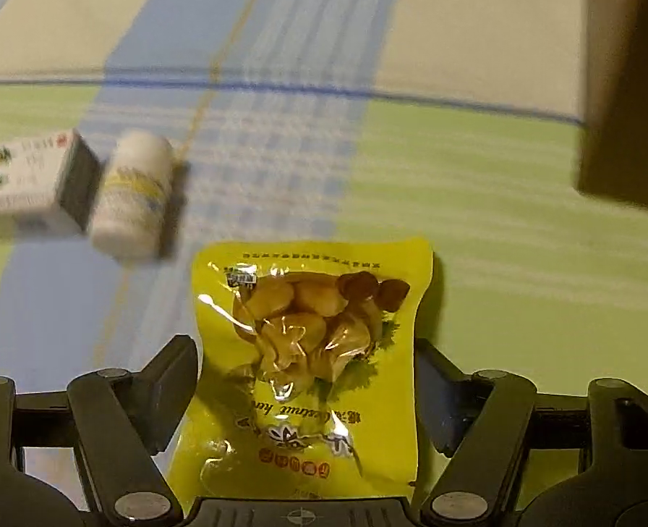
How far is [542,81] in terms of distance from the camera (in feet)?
0.670

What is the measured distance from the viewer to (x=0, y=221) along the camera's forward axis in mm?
208

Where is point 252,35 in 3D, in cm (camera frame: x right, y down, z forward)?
(-3.4, -11.0, 24.5)

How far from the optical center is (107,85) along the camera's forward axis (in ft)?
0.830

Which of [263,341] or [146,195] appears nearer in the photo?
[263,341]

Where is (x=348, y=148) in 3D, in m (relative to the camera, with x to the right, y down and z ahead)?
(0.010, -0.044, 0.208)

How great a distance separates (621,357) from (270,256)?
0.117 meters

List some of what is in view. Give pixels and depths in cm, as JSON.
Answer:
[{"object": "yellow chestnut pouch", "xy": [309, 364], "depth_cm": 14.2}]

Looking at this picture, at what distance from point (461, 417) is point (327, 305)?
56 mm

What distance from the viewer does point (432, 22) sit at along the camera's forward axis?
0.745ft

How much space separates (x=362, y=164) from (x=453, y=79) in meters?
0.056

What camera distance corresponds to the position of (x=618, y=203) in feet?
0.581

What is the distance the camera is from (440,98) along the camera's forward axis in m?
0.210

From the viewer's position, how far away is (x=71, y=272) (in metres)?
0.210

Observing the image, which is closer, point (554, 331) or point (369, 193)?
point (554, 331)

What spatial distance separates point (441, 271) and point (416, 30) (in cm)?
11.7

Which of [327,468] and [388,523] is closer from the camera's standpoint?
[388,523]

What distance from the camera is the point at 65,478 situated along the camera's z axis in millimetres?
160
